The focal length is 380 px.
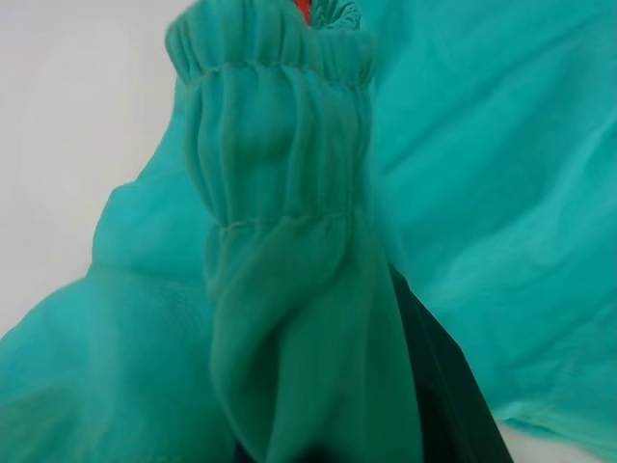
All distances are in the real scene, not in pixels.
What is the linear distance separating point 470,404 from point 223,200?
0.053 meters

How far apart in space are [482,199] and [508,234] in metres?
0.019

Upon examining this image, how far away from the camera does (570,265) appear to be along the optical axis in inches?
6.13

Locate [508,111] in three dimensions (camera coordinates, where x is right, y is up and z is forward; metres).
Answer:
(0.077, 0.047, 0.146)

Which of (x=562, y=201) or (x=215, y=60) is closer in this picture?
(x=215, y=60)

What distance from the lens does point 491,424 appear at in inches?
2.40

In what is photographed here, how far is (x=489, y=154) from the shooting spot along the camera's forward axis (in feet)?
0.488

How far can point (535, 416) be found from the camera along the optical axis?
0.569 ft

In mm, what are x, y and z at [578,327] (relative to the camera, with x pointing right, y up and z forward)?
(115, -40, 160)

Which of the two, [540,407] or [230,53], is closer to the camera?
[230,53]

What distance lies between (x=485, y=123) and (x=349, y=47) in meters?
0.097

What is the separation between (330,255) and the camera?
0.204ft

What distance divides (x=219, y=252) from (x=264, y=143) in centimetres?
2.0

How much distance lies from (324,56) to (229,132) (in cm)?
2.3

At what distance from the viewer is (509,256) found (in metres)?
0.157

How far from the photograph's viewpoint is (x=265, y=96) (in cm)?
6.4

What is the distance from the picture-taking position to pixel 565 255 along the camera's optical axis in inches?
6.08

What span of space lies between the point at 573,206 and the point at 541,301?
0.042m

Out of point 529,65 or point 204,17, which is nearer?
point 204,17

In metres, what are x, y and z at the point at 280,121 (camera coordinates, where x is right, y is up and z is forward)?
(-0.005, 0.019, 0.064)

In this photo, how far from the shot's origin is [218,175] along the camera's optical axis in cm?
6.4
